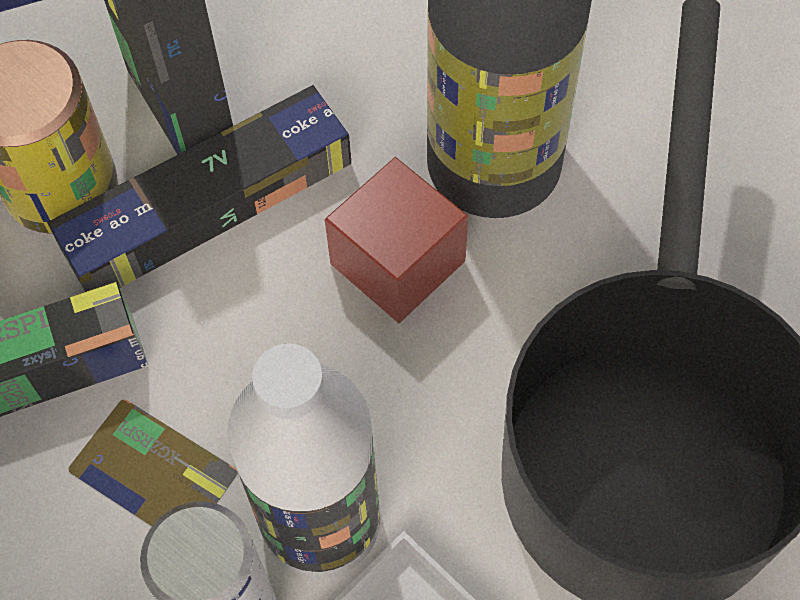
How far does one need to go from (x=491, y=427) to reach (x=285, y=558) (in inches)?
5.77

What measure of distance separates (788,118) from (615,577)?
36.2 cm

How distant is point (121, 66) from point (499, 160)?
0.284 m

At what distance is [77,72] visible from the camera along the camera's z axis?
30.66 inches

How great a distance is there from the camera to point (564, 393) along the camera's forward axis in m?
0.797

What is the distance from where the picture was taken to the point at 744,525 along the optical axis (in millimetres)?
760

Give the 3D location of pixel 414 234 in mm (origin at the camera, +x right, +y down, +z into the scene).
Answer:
(8, -38, 782)

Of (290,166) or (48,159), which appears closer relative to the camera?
(48,159)

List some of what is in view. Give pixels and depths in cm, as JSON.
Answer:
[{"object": "box", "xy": [202, 191], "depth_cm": 82.4}, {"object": "card", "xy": [149, 465], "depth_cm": 78.5}]

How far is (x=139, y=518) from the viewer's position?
0.772m

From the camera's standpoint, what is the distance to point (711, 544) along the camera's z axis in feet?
2.480

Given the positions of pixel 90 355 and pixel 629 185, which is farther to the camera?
pixel 629 185

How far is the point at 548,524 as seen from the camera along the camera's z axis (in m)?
0.678

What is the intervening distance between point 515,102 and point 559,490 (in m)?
0.222

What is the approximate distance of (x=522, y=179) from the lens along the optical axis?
32.12 inches

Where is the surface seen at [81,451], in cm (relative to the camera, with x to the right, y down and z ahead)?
(-18.7, 8.9, 78.9)

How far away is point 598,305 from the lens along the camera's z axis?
0.749 meters

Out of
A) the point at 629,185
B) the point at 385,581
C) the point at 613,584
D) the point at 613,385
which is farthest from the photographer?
the point at 629,185
